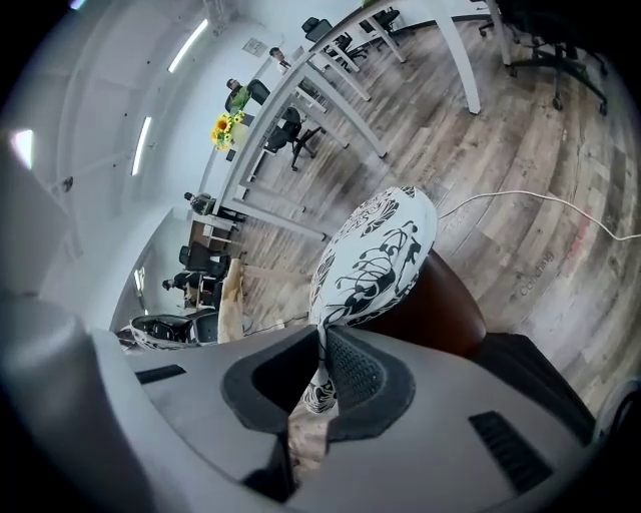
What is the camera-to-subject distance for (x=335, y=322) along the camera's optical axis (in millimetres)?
94

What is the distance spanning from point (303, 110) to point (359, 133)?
1.705 ft

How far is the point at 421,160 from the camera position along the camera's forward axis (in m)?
0.706

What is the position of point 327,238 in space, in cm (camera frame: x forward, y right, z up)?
(114.8, 3.2, 9.8)

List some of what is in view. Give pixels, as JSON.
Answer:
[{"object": "brown seat", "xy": [445, 311]}, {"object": "black office chair", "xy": [556, 41]}]

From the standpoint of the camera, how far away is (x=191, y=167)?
3.176 metres

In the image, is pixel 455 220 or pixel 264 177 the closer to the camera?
pixel 455 220

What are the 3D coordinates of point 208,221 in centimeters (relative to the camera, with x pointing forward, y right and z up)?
(434.4, -380.9, 99.9)

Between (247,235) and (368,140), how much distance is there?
2.890 metres

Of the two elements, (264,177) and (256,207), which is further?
(264,177)

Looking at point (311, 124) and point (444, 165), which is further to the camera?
point (311, 124)

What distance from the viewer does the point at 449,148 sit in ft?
1.915

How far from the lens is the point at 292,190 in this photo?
1816mm

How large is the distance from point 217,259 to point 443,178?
2961 mm

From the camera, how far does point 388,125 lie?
0.915 m

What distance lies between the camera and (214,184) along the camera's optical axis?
12.626 feet

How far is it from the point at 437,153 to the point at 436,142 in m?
0.088

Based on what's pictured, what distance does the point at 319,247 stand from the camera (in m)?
1.184
